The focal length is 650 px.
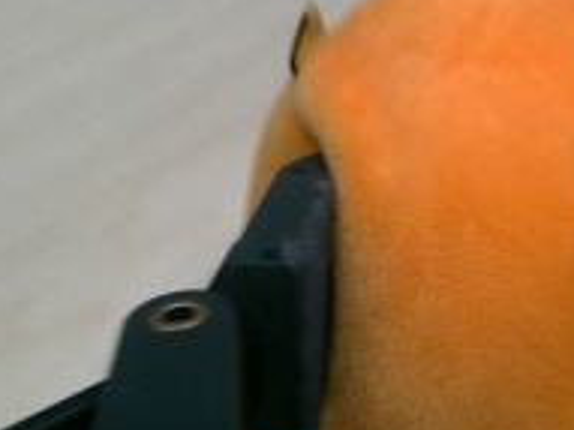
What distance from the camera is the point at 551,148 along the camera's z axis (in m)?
0.090

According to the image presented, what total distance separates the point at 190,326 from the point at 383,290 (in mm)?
28

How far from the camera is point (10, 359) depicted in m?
0.187

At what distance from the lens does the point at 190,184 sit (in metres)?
0.222

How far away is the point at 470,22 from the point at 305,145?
3.8cm

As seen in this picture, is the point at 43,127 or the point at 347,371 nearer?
the point at 347,371

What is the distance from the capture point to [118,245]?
20.8 centimetres

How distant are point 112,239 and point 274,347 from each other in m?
0.144

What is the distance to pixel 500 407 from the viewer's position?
0.079 meters

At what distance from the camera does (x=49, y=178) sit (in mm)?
230

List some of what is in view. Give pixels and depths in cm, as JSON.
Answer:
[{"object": "plush", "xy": [494, 169], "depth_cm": 8.9}]

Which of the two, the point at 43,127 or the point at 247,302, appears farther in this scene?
the point at 43,127

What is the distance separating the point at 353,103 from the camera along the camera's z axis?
0.101 meters

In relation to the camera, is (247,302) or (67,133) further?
(67,133)

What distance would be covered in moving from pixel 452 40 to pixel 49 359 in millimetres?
133

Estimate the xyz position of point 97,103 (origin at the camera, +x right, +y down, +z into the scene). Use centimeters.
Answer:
(-6.7, -4.1, 25.4)

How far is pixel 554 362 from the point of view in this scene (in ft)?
0.262

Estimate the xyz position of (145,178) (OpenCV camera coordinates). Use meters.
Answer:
(-0.044, -0.012, 0.226)
